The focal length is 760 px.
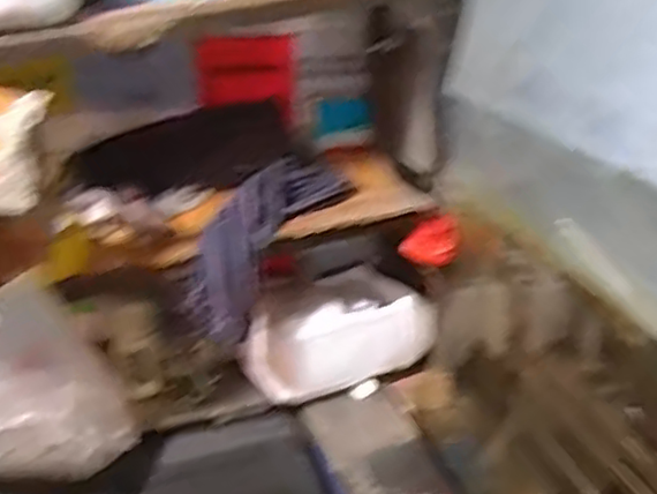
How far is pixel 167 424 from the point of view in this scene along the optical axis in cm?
108.6

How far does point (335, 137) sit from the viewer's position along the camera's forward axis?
47.85 inches

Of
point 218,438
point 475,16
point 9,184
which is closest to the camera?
point 9,184

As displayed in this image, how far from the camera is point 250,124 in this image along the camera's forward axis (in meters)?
1.205

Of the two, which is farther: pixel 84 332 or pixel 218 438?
pixel 84 332

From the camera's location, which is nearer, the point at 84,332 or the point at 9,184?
the point at 9,184

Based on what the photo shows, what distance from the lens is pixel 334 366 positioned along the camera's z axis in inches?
42.99

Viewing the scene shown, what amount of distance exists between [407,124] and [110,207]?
452 mm

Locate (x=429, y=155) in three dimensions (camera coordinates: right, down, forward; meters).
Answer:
(0.147, -0.134, 1.103)

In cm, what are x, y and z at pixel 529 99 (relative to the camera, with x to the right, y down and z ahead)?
(22.3, -16.3, 84.0)

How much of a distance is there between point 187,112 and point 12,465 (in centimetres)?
55.3

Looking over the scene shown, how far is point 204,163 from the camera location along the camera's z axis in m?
1.222

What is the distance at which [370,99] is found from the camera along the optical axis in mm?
1197

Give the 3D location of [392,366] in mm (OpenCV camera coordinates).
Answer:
(95, 178, 1139)

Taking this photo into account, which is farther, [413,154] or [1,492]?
[413,154]

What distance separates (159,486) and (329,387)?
26.9 centimetres

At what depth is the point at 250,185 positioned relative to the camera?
104.2 cm

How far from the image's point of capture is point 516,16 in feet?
2.874

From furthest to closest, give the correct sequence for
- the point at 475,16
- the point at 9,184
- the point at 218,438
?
1. the point at 218,438
2. the point at 475,16
3. the point at 9,184

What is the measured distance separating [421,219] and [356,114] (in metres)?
0.267

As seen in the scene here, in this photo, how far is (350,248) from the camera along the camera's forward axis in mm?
1263

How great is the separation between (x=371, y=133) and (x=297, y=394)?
1.434ft

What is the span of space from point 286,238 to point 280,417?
0.882 feet
